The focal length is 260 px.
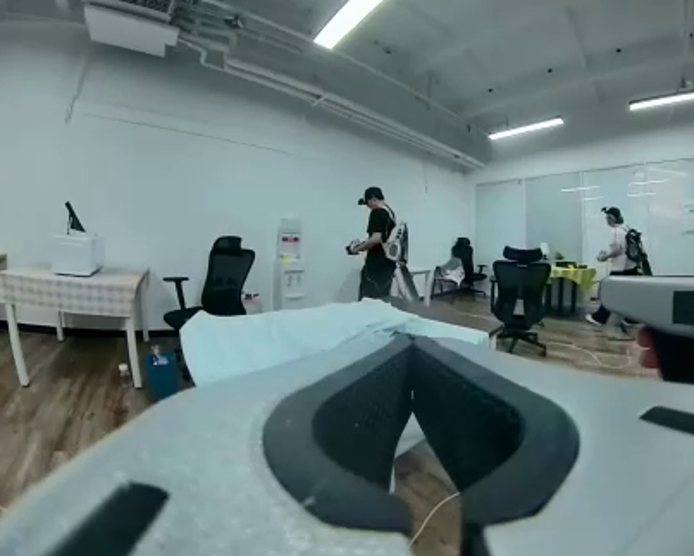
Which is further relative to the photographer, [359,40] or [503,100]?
[503,100]

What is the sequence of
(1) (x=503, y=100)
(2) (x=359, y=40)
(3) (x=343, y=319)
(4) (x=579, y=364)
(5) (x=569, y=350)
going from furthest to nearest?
(1) (x=503, y=100) → (2) (x=359, y=40) → (5) (x=569, y=350) → (4) (x=579, y=364) → (3) (x=343, y=319)

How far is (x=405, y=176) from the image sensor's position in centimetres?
397.7

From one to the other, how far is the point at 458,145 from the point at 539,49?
95.21 inches

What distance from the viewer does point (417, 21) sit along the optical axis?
6.452 feet

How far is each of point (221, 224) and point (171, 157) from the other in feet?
2.789

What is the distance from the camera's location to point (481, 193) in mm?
4656

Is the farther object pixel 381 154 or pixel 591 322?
pixel 381 154

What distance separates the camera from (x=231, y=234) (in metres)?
2.762

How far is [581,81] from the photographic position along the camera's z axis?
1.905 m

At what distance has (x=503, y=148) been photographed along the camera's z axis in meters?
4.074

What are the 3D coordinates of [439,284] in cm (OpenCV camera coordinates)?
(174.0, 17.8, 478.8)

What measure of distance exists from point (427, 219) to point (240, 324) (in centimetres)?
395.9

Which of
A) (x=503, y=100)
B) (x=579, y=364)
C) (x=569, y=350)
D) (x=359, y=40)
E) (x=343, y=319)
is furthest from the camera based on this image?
(x=503, y=100)

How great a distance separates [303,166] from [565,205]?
423.1cm

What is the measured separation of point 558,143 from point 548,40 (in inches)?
81.08

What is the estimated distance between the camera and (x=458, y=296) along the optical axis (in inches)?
184.33

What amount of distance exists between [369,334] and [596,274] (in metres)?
4.249

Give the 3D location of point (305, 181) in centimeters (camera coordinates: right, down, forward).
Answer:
(-54.3, -116.3, 309.9)

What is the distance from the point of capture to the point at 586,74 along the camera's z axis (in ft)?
5.919

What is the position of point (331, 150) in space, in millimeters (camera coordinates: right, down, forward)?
(-260, -1671, 3217)

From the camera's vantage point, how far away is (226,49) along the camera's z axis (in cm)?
180.9

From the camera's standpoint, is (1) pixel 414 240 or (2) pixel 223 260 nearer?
(2) pixel 223 260
